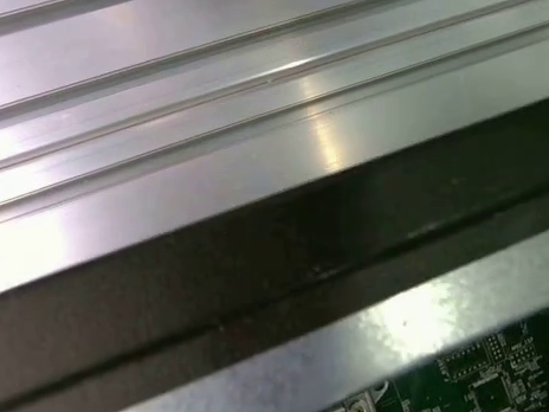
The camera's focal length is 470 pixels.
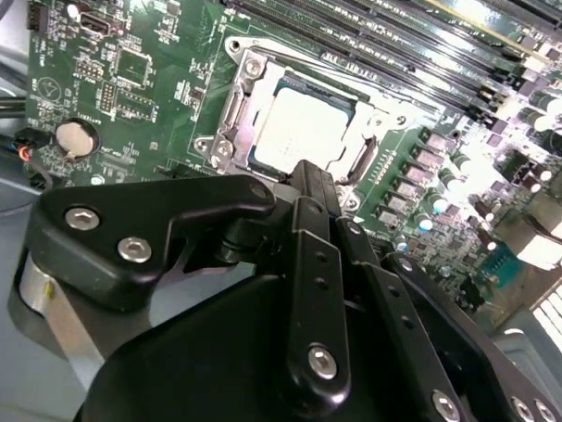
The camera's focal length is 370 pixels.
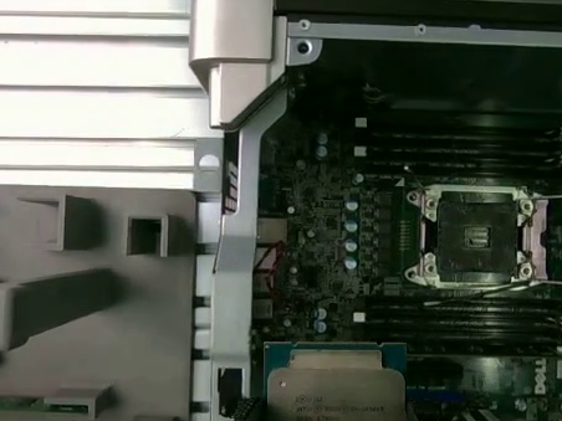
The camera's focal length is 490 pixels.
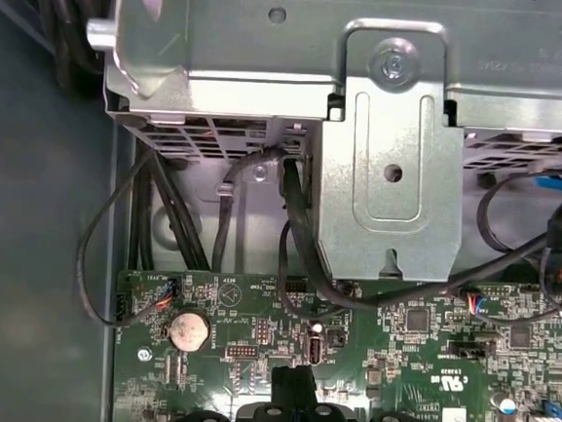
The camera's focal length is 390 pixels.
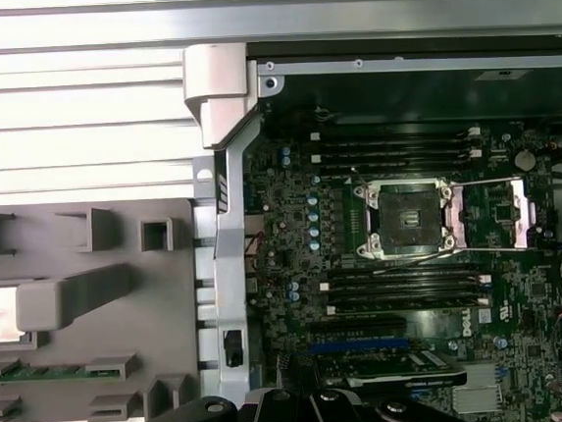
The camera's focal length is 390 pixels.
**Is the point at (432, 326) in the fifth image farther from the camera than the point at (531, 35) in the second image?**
Yes.

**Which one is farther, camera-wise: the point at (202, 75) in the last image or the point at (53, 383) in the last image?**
The point at (53, 383) in the last image.

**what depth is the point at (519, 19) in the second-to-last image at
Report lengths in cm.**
13.4 cm.

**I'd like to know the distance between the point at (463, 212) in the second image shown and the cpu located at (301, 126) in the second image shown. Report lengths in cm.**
11.6 cm.

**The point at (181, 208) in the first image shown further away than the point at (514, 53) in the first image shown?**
No.

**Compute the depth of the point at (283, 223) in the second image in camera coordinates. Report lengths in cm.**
11.8 cm.

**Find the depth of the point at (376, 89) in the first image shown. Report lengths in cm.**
22.9 cm.

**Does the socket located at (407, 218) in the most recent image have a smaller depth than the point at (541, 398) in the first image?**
No.

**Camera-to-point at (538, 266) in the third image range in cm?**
33.7 cm.

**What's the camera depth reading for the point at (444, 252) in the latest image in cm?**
36.3 cm.

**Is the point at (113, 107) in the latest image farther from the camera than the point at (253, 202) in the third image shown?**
Yes.

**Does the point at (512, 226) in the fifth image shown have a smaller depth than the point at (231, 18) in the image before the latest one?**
No.

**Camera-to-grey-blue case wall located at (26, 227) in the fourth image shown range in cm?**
12.7 cm.

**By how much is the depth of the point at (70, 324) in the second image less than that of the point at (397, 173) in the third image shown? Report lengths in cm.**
28.4 cm.

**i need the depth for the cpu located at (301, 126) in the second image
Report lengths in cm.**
19.0 cm.

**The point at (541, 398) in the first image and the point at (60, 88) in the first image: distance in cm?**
25.1 cm.

